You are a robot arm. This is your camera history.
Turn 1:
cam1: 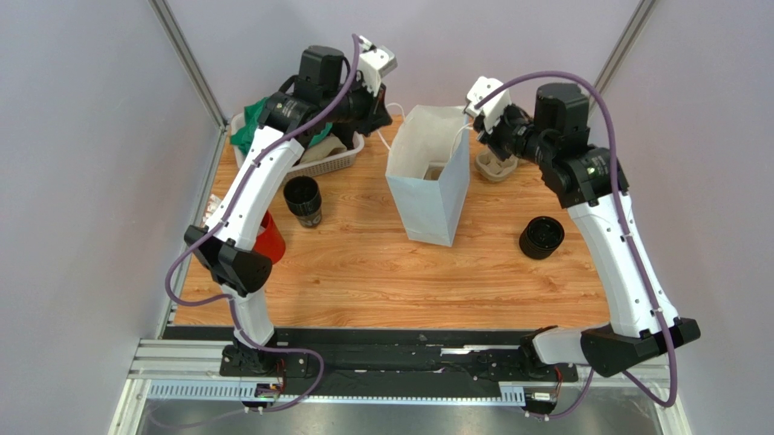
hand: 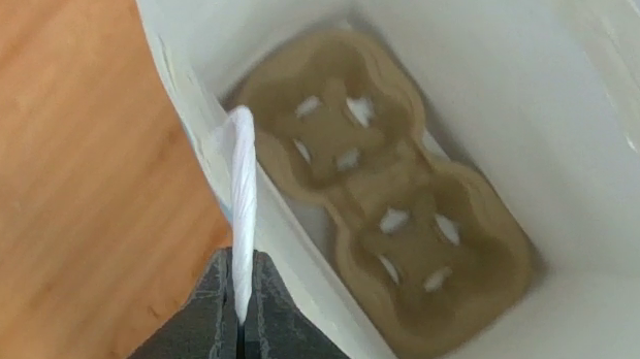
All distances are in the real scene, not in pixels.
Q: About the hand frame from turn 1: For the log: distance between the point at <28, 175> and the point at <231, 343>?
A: 446 mm
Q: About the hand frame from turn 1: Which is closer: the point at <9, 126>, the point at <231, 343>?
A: the point at <231, 343>
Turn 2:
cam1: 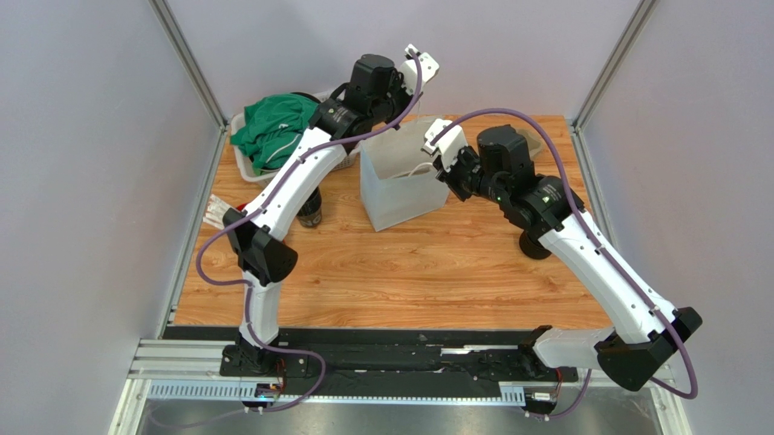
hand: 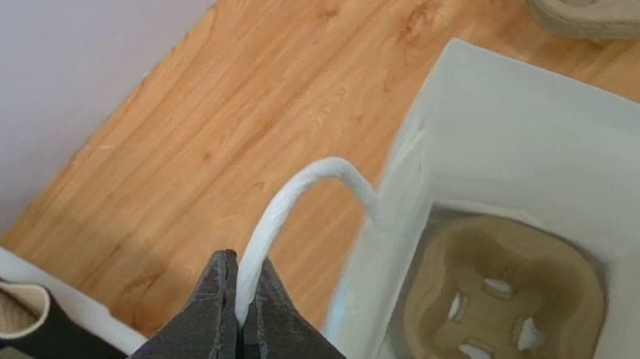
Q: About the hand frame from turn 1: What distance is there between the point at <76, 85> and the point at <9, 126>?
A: 60 mm
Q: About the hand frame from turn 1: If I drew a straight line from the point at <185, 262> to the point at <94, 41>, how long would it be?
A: 191 mm
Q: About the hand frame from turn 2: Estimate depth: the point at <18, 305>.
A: 419 mm
